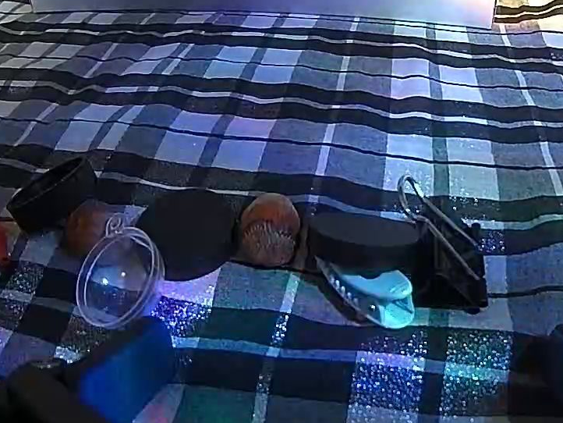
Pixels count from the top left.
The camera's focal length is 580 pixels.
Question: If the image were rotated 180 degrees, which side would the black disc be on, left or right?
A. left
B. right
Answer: B.

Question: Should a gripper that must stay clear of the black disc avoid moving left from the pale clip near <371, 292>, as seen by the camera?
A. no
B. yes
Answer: B.

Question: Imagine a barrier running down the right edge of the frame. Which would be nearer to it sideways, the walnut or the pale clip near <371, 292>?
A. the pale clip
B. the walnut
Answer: A.

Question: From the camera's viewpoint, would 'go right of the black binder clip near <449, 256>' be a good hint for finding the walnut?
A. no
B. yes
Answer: A.

